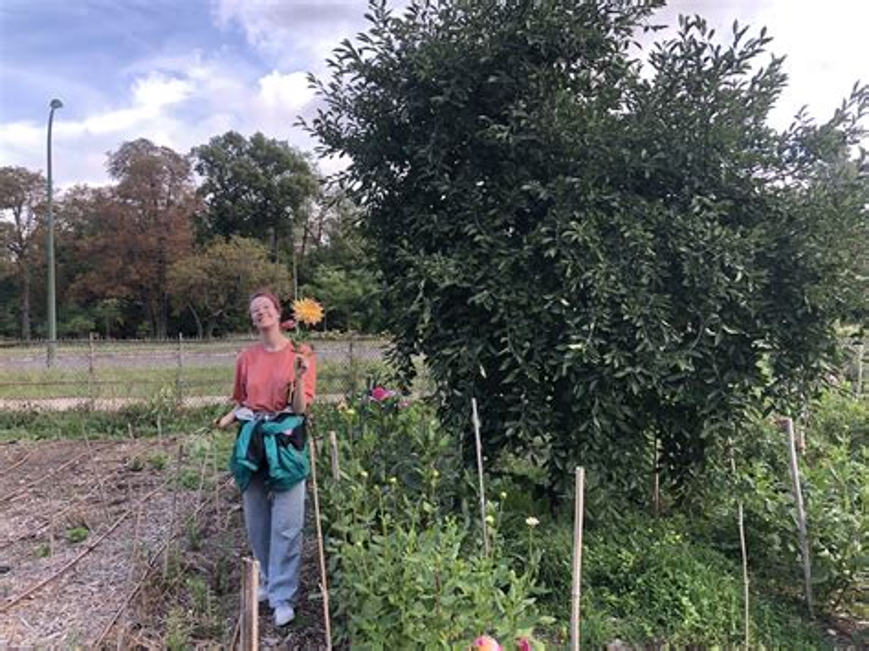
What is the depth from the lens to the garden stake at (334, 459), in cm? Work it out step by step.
Opposite edges: (332, 430), (336, 481)
Actual size across the line of sight ≈ 23.5 cm
Apparent size = sqrt((336 - 332)^2 + (481 - 430)^2) = 51 px
Focal length ≈ 690 px
Distance = focal length * actual size / apparent size = 690 * 23.5 / 51 = 317.9 cm
